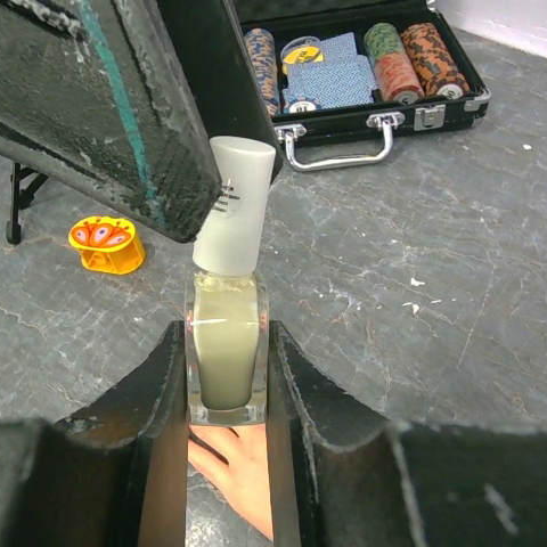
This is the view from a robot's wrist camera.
Checking the white cap at pixel (x=229, y=236) against the orange toy at pixel (x=105, y=239), the farther from the camera turns out to be the orange toy.
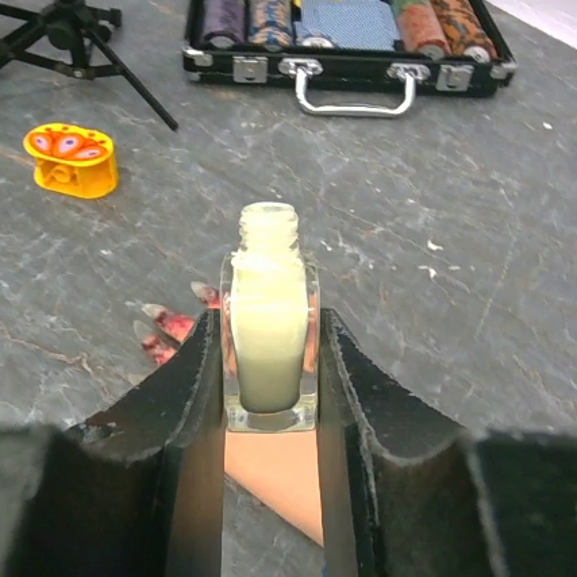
Checking the black case at pixel (x=449, y=80) against the orange toy at pixel (x=70, y=150), the farther from the camera turns out to be the black case.
